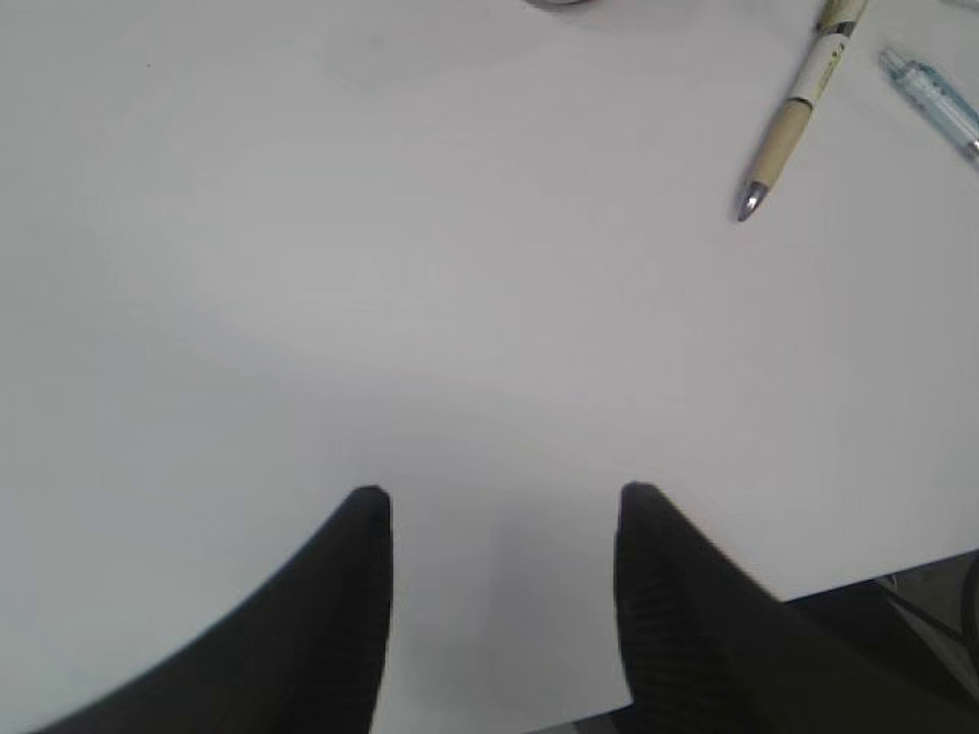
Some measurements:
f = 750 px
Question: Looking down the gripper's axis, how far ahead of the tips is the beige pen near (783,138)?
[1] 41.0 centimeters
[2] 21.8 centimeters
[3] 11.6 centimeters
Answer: [2] 21.8 centimeters

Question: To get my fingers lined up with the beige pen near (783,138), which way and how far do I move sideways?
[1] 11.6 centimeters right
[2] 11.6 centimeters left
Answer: [1] 11.6 centimeters right

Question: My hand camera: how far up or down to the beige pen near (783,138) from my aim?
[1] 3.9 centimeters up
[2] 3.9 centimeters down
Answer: [1] 3.9 centimeters up

